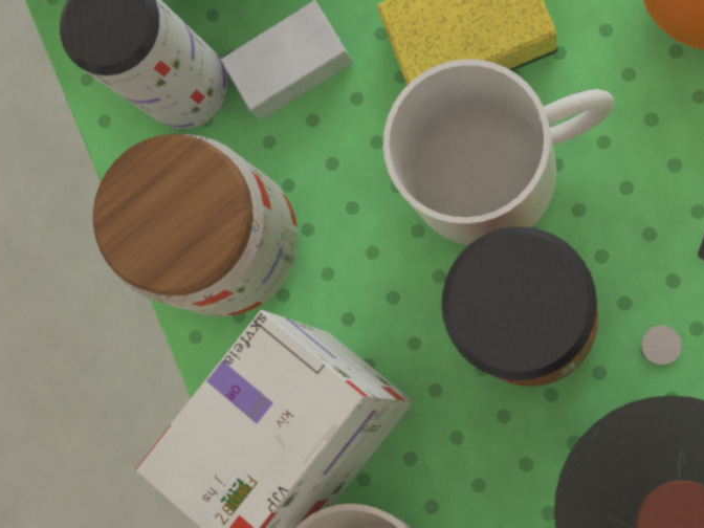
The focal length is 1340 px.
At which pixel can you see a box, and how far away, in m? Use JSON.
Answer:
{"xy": [286, 61], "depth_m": 0.764}

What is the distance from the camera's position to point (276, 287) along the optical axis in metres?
0.762

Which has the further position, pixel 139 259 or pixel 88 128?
pixel 88 128

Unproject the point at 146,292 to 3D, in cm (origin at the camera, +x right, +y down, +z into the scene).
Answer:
(-10.7, 1.5, 69.7)

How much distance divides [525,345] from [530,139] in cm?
16.1

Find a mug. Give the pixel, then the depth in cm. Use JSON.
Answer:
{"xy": [480, 147], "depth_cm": 76.0}

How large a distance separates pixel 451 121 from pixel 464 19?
6.0cm

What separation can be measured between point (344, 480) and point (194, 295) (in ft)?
0.432

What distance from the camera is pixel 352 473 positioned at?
736 mm

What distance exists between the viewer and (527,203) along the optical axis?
682 millimetres

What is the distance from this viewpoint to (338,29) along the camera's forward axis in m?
0.787

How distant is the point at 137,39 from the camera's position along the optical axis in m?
0.665

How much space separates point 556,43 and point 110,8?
0.247 m

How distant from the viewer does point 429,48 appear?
2.416ft

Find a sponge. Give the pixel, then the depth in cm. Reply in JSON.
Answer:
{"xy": [467, 33], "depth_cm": 73.4}

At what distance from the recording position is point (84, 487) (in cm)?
166.5

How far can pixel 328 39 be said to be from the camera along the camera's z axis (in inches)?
29.94

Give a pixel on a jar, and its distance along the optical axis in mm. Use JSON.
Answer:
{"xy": [194, 225], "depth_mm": 678}

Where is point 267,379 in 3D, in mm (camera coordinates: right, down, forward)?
(-38, 53, 609)
